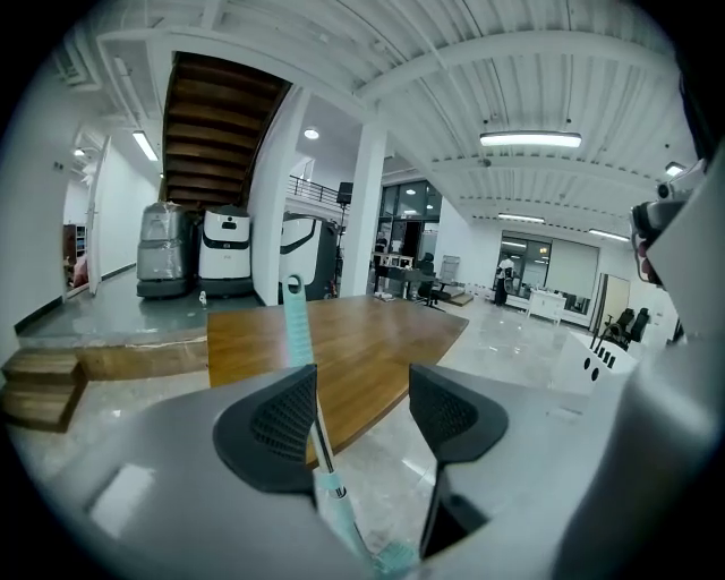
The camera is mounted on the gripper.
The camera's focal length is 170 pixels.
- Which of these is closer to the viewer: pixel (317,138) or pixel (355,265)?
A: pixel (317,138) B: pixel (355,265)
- B
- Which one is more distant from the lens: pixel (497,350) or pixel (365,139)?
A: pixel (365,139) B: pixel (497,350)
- B
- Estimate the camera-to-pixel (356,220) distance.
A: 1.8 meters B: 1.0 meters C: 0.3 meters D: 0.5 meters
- A
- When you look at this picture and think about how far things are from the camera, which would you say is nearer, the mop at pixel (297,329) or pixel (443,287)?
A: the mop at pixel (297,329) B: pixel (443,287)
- A
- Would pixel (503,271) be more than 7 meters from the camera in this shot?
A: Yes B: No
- B
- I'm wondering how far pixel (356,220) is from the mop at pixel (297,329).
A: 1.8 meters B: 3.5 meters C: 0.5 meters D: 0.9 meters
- A
